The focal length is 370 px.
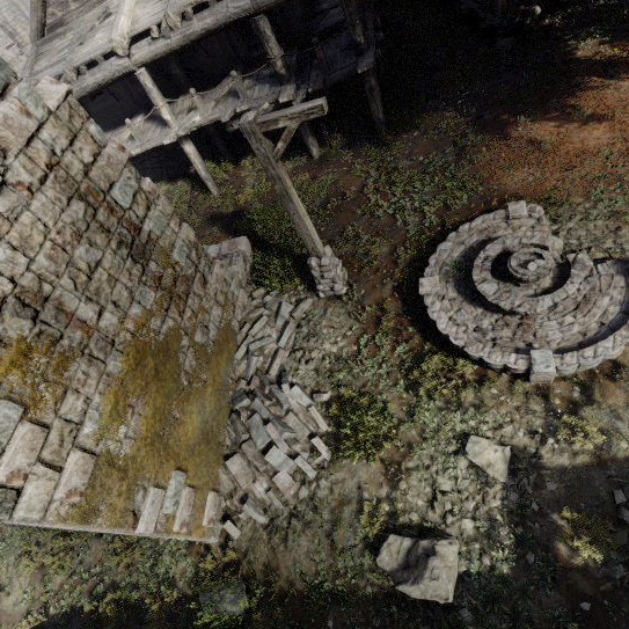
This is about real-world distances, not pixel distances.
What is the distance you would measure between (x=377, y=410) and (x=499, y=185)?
660 cm

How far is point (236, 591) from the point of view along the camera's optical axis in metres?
7.00

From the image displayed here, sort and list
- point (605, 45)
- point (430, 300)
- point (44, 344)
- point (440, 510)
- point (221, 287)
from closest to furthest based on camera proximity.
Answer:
point (44, 344), point (440, 510), point (430, 300), point (221, 287), point (605, 45)

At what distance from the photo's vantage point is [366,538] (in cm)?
675

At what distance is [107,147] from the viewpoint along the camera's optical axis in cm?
656

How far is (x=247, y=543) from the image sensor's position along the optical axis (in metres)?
7.56

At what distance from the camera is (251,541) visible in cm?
755

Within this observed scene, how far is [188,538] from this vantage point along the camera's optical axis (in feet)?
23.2

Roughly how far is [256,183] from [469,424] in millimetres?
11074

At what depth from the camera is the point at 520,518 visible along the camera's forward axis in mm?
6056

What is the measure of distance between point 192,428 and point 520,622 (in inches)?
250

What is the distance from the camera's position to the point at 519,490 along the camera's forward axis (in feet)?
20.5

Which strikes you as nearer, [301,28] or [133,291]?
[133,291]

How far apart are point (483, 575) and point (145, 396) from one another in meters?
6.36

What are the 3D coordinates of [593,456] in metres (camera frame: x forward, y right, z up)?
(6.10, 4.59, -2.35)

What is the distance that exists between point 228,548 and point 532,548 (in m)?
5.52

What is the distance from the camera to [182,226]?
8228 millimetres

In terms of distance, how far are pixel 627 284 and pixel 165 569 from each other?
36.0ft

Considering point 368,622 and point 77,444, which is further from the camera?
point 368,622

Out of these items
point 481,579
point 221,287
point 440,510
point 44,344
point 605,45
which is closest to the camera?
point 44,344

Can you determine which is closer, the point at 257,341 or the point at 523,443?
the point at 523,443

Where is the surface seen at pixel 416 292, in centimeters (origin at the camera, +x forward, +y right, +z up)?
(901, 246, 52)

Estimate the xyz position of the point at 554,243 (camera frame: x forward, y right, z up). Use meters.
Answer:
(8.14, 5.19, 1.52)
